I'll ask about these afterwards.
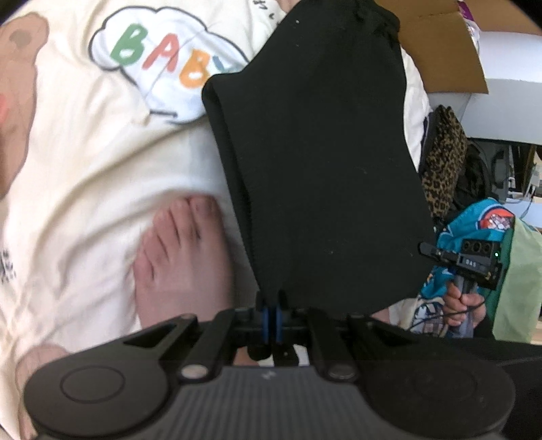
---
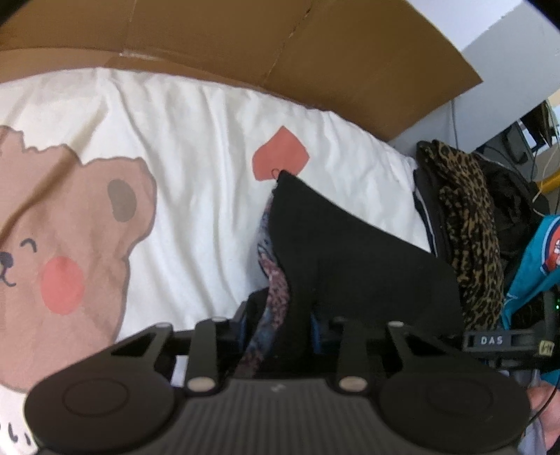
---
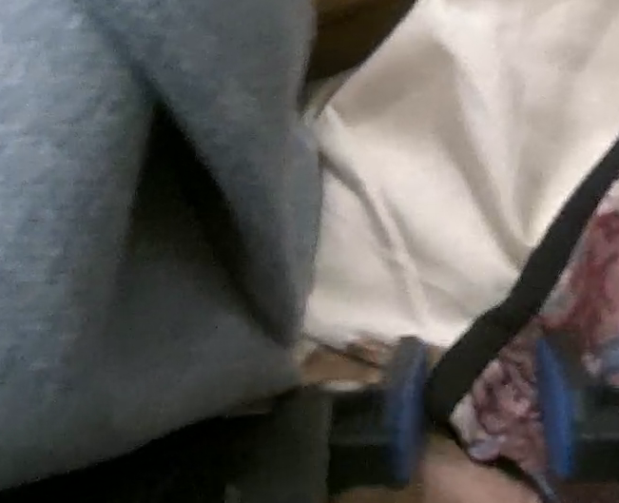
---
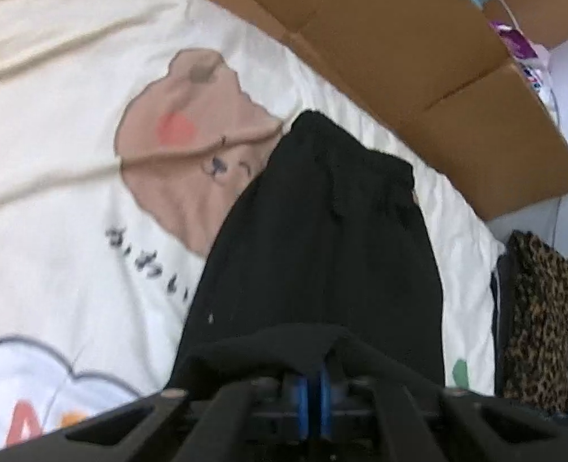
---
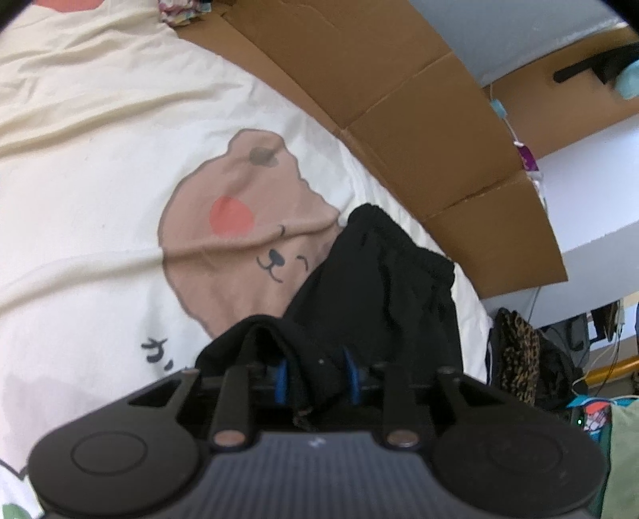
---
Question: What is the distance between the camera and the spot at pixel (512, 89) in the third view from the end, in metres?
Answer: 0.164 m

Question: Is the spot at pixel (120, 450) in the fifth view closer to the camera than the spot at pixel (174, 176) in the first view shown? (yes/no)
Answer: Yes

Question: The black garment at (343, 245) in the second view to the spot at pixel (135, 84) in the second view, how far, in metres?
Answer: 0.251 m

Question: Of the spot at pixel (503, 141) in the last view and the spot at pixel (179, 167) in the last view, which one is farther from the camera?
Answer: The spot at pixel (503, 141) in the last view

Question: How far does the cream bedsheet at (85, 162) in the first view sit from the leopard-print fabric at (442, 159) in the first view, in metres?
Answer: 0.640 m

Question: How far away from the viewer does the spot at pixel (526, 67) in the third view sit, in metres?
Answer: 0.165 m

